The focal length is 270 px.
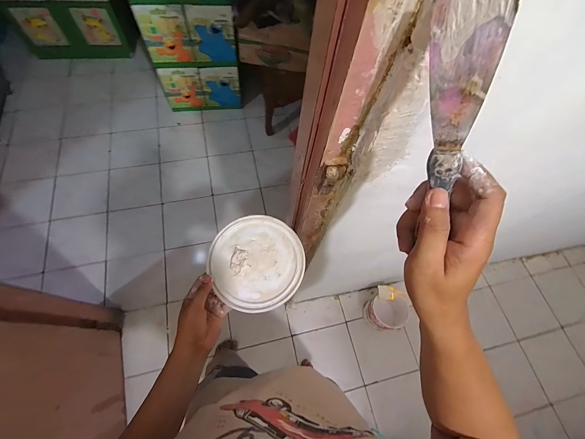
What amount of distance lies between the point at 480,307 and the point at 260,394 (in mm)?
1687

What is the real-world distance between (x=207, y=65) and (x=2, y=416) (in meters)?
1.850

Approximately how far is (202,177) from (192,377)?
1.549 metres

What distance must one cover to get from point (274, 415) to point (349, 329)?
1279 millimetres

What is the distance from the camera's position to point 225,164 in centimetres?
188.5

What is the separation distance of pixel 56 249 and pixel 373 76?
2.126 meters

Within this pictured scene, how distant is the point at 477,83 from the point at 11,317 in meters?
1.310

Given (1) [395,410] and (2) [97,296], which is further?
(2) [97,296]

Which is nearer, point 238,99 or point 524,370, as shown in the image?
point 524,370

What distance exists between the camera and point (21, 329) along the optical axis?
0.750 m

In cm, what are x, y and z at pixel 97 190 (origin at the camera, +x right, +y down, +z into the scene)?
(-126.4, -19.1, 178.6)

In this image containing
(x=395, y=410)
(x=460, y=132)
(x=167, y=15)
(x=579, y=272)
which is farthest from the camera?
(x=579, y=272)

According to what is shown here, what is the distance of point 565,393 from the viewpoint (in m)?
1.446

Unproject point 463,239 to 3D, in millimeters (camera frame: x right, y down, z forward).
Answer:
(136, 16, 218)

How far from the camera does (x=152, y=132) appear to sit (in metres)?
1.960

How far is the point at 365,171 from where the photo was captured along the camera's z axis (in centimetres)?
38.2

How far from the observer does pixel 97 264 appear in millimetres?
1637

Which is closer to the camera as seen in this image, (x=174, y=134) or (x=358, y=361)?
(x=358, y=361)

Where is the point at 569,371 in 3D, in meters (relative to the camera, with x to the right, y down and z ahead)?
(1.498, 0.822, 1.484)

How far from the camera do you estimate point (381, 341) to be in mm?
1462

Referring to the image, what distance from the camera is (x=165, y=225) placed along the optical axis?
1714 mm

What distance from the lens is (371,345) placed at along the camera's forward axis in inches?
58.14

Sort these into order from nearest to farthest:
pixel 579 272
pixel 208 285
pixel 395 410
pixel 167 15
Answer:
pixel 208 285 → pixel 395 410 → pixel 167 15 → pixel 579 272
